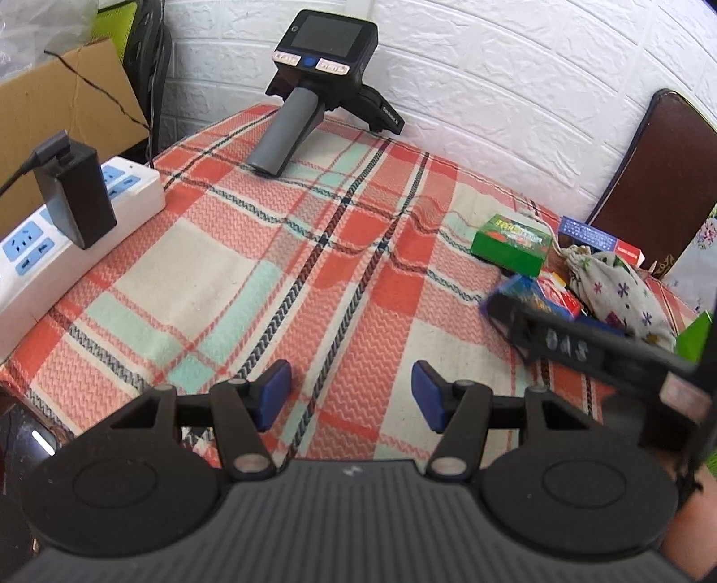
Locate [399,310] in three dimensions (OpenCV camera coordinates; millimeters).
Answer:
(32, 13, 211)

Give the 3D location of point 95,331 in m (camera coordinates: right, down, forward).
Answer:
(-0.150, 0.025, 0.155)

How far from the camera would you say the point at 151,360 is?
156 mm

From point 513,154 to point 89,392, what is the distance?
0.483m

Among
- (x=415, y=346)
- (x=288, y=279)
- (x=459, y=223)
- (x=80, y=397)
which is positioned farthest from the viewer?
(x=459, y=223)

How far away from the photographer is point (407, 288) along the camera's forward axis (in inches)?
8.78

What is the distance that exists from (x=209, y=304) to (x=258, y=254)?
2.09 inches

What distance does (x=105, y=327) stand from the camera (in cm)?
16.0

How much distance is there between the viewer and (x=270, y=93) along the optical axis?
361mm

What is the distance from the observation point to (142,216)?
214 mm

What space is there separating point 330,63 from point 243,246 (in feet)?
0.607

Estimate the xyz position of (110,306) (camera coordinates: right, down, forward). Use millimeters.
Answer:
(-147, 11, 169)

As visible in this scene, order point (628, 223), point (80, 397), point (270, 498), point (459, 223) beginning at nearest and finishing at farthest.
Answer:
point (270, 498) → point (80, 397) → point (459, 223) → point (628, 223)

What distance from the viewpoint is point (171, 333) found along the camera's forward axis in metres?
0.172

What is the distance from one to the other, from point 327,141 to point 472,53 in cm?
20.9

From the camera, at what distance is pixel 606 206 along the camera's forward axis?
1.129ft

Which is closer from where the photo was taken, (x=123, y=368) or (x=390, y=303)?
(x=123, y=368)

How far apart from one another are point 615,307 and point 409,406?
0.613 feet

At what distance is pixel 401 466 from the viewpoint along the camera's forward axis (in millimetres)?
60

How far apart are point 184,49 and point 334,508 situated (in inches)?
23.99

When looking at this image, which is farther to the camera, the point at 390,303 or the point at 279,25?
the point at 279,25

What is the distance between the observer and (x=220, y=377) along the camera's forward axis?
166 mm

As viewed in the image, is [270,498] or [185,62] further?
[185,62]
